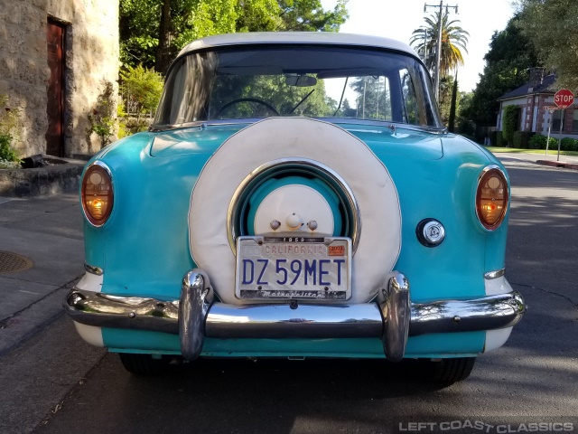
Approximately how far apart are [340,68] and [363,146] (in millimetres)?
1476

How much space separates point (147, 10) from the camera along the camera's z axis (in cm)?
2038

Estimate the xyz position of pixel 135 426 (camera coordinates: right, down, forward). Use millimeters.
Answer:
(-682, 926, 2951)

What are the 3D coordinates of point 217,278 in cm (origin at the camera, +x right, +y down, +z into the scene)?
(-29, 25, 272)

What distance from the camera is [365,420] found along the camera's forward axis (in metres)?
3.03

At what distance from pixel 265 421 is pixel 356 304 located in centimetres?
77

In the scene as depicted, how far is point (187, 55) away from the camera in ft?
13.6

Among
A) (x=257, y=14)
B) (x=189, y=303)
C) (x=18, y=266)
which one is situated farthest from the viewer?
(x=257, y=14)

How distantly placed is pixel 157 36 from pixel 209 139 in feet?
66.1

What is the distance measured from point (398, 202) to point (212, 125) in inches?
52.6

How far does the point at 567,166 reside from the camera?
25.0 meters

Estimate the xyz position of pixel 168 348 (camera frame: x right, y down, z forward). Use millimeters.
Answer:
(-508, 554, 2807)

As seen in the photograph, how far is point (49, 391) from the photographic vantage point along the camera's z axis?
11.0 feet

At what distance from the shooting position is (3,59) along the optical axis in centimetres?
998

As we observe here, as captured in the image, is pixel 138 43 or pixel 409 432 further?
pixel 138 43

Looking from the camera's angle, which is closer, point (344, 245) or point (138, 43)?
point (344, 245)

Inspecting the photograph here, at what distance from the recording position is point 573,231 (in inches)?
336

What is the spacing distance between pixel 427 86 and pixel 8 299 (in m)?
3.18

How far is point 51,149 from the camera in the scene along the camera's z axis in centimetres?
1254

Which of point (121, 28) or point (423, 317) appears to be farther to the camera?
point (121, 28)

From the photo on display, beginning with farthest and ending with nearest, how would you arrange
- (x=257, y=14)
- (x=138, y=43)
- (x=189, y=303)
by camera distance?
(x=257, y=14), (x=138, y=43), (x=189, y=303)

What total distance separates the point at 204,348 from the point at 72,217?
217 inches

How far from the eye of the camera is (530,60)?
208 ft
